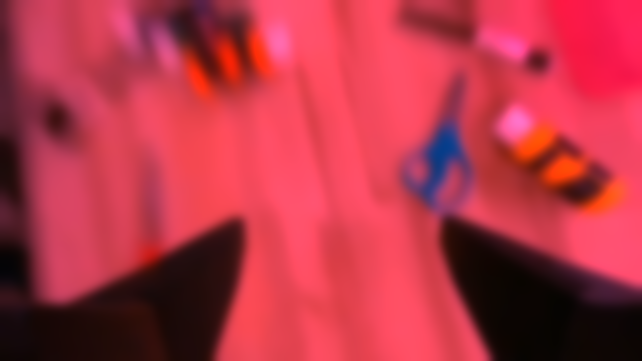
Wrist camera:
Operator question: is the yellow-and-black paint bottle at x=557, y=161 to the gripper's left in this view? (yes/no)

No

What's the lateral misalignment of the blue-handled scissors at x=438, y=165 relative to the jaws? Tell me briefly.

Maybe 3.7 inches right.

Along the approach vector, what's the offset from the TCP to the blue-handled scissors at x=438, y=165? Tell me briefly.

Still 6.9 inches.

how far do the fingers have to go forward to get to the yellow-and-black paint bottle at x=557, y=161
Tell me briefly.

Something like 5.4 inches.

